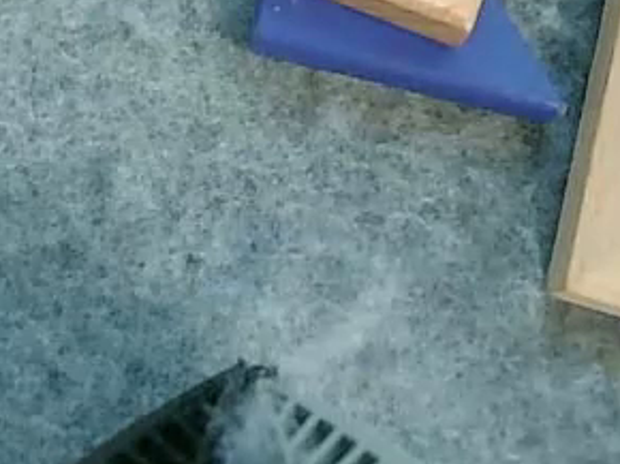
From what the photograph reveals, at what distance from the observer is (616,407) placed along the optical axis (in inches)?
5.63

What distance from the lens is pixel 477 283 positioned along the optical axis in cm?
14.4

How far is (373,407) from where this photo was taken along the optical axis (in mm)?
139

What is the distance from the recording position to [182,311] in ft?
0.46

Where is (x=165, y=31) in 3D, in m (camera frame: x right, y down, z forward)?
(-0.022, -0.030, 0.145)

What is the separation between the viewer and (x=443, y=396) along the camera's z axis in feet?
0.46

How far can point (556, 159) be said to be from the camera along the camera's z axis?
148mm

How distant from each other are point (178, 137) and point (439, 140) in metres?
0.04

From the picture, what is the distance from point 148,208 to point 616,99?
2.76 inches

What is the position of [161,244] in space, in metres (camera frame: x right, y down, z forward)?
(-0.022, 0.002, 0.140)

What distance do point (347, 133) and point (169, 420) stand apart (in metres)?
0.05

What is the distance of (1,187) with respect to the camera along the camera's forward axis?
5.49 inches

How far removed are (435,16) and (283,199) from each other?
3.4cm

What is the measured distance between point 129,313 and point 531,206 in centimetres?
6.2

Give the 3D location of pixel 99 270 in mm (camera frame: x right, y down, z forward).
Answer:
(-30, 6, 139)

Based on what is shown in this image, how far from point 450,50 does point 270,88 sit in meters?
0.03

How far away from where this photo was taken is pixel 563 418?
14.2cm

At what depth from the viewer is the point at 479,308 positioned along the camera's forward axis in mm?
143
